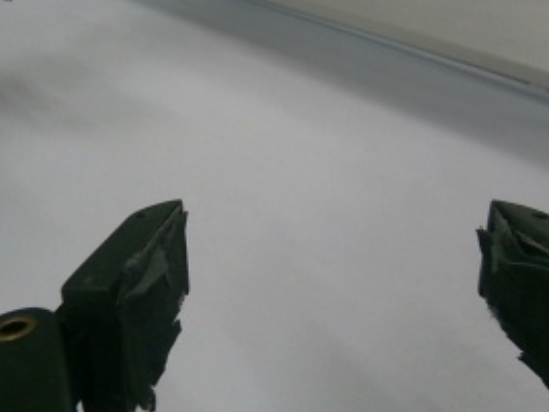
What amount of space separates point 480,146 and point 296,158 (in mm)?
93

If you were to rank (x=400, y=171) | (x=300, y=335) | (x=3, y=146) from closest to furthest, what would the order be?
(x=300, y=335)
(x=400, y=171)
(x=3, y=146)

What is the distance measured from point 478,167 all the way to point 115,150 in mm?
199

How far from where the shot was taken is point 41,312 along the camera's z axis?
0.07 metres

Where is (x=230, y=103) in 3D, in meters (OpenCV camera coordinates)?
(-0.026, -0.063, 0.273)

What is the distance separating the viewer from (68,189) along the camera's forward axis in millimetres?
251

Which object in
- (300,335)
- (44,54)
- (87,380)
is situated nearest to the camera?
(87,380)

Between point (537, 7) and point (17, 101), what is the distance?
339mm

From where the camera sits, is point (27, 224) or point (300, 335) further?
point (27, 224)

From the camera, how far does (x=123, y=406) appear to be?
0.236 ft

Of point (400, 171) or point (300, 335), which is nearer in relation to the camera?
point (300, 335)

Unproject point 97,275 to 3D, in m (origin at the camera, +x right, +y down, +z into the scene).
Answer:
(-0.027, 0.011, 0.071)

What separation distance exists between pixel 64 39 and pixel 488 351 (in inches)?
14.46

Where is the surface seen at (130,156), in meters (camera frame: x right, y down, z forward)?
(-0.082, -0.028, 0.259)

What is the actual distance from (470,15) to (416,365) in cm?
20.5

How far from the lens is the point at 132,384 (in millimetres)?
72

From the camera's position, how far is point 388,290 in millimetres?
179

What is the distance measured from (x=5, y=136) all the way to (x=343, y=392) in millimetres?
263

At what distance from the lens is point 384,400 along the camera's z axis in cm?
15.4

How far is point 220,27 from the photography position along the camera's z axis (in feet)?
1.08

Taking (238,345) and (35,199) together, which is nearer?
(238,345)

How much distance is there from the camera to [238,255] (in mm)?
203

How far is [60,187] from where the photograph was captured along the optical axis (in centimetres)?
25.3
